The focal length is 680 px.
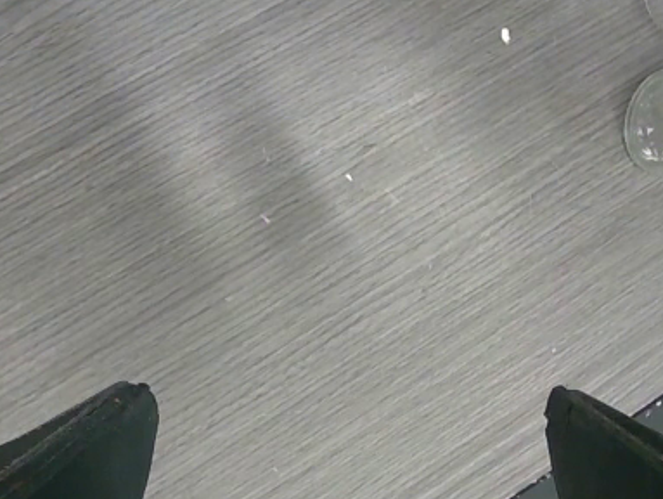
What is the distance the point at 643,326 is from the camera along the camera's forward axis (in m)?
0.310

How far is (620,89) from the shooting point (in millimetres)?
281

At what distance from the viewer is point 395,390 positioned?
11.04 inches

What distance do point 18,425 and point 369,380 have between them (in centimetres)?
13.2

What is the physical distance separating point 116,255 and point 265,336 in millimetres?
62

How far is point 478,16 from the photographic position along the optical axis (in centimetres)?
25.8

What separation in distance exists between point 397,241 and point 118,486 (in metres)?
0.164

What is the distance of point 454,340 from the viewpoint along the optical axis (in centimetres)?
28.3

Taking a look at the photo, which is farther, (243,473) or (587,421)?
(243,473)

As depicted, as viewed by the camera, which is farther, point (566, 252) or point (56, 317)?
point (566, 252)

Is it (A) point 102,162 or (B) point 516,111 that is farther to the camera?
(B) point 516,111

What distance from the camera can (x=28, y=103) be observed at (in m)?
0.223

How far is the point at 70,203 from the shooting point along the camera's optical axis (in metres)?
0.232

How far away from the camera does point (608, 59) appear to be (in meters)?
0.277

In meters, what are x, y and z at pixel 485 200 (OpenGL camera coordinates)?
(0.062, 0.020, -0.274)

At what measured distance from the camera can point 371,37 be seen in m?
0.249

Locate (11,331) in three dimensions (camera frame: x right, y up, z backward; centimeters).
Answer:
(-10.9, -2.8, -23.4)

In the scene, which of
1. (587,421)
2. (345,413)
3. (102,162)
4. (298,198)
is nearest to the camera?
(587,421)

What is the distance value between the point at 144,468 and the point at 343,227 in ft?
0.455

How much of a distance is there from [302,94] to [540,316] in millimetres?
140

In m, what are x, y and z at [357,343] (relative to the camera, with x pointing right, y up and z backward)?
(0.011, -0.038, -0.271)

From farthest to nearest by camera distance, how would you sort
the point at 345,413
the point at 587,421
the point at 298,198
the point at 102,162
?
the point at 345,413
the point at 298,198
the point at 102,162
the point at 587,421

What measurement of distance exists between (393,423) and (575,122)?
5.73 inches
